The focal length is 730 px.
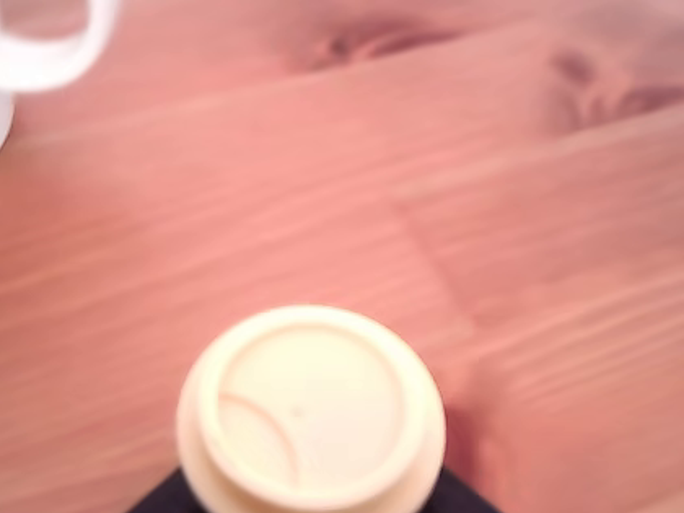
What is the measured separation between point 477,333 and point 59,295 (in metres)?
0.093

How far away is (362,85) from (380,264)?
2.51 inches

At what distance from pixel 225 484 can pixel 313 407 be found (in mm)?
15

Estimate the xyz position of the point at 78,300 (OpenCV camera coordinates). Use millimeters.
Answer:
(-58, 10, 158)

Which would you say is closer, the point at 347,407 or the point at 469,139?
the point at 347,407

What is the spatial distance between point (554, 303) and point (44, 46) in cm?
13.0

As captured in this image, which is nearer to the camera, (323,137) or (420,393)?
(420,393)

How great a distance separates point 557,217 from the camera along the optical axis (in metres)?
0.190

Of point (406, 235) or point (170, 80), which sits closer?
point (406, 235)

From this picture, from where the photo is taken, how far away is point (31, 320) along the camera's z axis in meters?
0.153

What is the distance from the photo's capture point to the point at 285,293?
0.543 feet

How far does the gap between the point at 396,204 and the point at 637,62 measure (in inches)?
3.85

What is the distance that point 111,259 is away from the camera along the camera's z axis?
0.543 ft

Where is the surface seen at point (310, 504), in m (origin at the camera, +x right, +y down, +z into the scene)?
(-0.004, 0.029, 0.086)

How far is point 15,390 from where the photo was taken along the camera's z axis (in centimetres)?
14.3

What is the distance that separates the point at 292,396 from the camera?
9.7 cm

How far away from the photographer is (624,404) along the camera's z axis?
0.159 meters

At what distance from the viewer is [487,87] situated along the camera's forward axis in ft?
0.715

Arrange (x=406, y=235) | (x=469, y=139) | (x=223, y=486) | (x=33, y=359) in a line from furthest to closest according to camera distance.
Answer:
(x=469, y=139), (x=406, y=235), (x=33, y=359), (x=223, y=486)

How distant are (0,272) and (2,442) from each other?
0.136ft

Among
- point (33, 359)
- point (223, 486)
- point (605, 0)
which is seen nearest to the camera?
point (223, 486)

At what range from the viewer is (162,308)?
159 millimetres

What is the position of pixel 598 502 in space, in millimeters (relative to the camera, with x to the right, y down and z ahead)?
(49, 48, 145)
